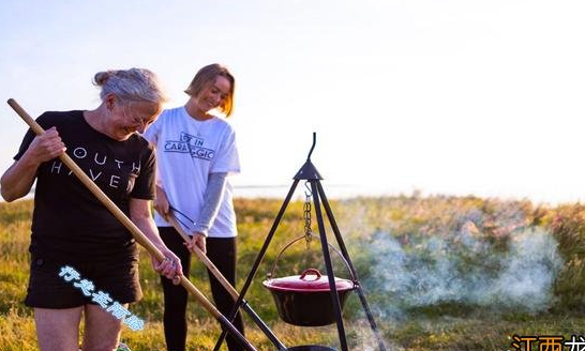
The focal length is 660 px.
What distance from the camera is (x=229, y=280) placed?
4401 millimetres

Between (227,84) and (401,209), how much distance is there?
7.46m

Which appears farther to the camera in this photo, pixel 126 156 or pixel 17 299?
pixel 17 299

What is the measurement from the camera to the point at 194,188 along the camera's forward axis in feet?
14.0

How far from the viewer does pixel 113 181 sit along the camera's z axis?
2997mm

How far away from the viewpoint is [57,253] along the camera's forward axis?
2.90 meters

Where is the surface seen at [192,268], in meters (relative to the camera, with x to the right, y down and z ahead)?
(-1.33, 1.23, 8.85)

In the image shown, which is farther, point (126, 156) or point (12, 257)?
point (12, 257)

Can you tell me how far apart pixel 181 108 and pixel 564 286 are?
4.85 metres

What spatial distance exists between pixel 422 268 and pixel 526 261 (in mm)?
1190

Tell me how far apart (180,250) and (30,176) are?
160 centimetres

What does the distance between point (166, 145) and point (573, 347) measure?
3792mm

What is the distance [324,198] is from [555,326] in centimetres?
361

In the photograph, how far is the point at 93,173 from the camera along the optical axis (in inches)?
116

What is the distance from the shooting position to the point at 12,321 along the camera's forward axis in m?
5.76

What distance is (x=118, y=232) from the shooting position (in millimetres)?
3034

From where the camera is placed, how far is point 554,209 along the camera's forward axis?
30.1 feet

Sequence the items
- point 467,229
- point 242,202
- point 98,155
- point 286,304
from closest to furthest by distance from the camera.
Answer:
point 98,155 → point 286,304 → point 467,229 → point 242,202

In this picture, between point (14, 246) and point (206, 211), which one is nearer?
point (206, 211)

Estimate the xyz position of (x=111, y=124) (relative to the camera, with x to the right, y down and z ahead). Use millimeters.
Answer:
(-789, -222, 2921)

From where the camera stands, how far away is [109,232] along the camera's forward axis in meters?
2.99

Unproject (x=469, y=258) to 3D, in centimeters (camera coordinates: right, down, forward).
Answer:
(211, 99, 782)

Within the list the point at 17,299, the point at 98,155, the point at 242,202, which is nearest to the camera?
the point at 98,155
